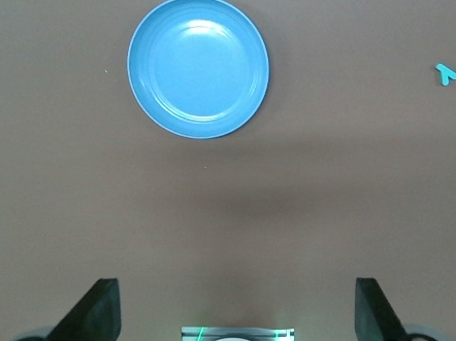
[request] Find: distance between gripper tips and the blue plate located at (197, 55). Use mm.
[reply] 444
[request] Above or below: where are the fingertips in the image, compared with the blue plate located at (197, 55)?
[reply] below
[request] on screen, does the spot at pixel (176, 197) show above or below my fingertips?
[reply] above
